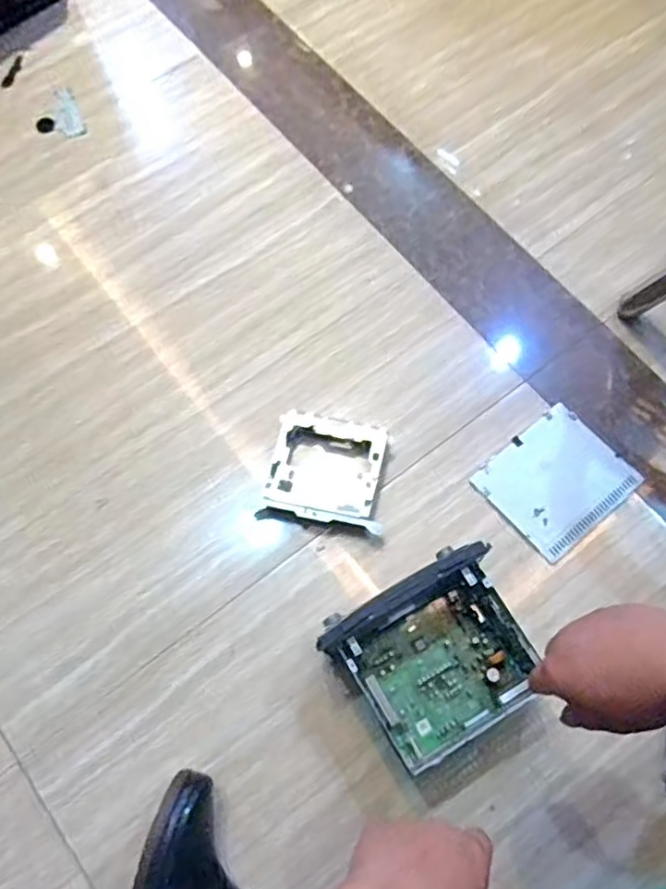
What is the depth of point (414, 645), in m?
0.65
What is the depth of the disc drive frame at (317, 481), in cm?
83.0
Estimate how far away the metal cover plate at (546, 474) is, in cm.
84.8
